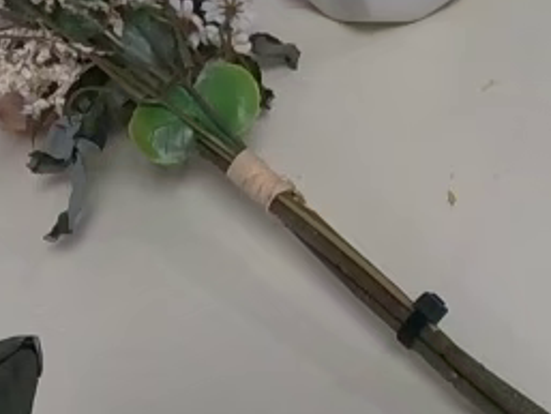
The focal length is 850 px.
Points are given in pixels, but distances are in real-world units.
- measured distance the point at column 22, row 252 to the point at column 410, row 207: 14.2 centimetres
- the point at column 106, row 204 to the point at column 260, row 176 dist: 7.1 centimetres
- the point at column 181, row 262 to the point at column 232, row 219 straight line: 2.4 centimetres
